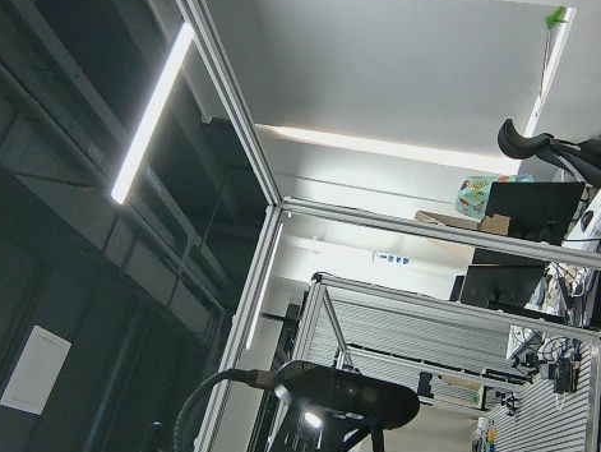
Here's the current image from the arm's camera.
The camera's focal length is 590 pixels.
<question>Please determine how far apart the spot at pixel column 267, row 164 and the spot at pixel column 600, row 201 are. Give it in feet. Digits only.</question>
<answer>5.3</answer>
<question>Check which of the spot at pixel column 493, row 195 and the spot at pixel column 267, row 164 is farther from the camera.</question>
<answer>spot at pixel column 493, row 195</answer>
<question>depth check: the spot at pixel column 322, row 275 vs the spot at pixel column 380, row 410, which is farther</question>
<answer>spot at pixel column 322, row 275</answer>
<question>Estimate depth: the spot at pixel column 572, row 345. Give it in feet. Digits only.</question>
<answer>6.7</answer>
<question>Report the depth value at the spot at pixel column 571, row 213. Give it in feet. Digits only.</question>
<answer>7.0</answer>
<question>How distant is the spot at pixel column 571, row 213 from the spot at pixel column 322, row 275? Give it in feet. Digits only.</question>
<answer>3.1</answer>
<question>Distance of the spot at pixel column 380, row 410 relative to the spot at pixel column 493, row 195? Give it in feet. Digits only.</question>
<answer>6.3</answer>
